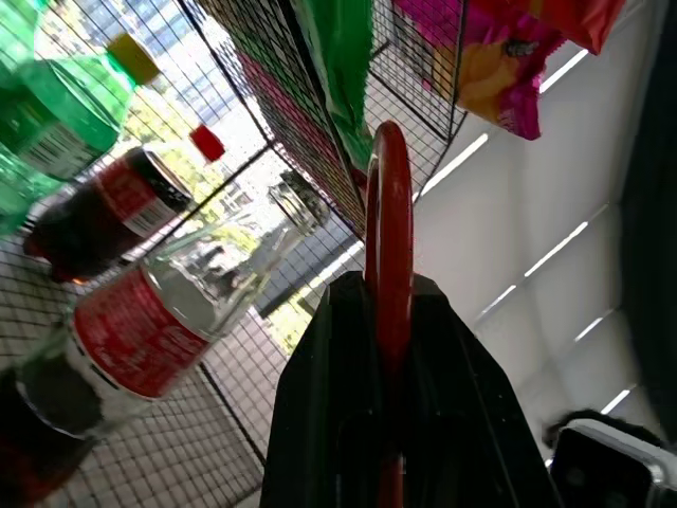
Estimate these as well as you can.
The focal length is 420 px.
Compute the depth of the spot at (235,309) in camera coordinates. Reply in plain English. -> Roughly 182 mm.
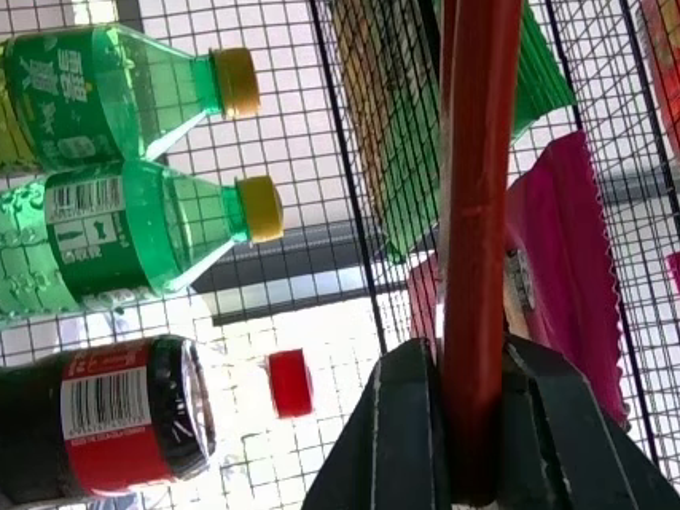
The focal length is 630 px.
Compute the depth of the spot at (422,470) in camera coordinates. Reply in plain English. -> Roughly 64 mm.
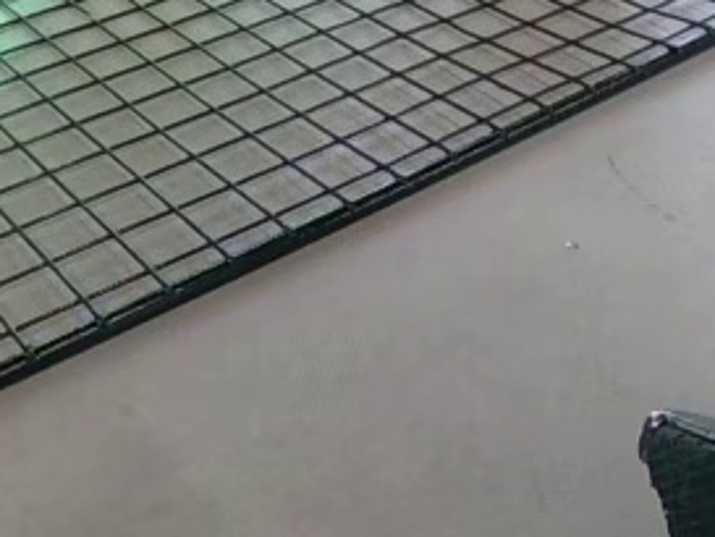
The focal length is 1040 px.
Compute the depth of the spot at (391,402) in camera coordinates. Reply in plain English. -> Roughly 154 mm.
